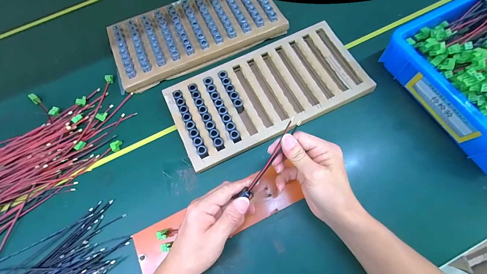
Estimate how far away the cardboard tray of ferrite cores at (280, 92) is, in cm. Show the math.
Edge pixels: (179, 135), (351, 54)
Physical span ≈ 36.7 cm
Apparent span = √((351 − 179)² + (135 − 54)²) = 190 px
Focal length ≈ 220 px
Distance from the camera = focal length × physical span / apparent span = 220 × 36.7 / 190 = 42.5 cm
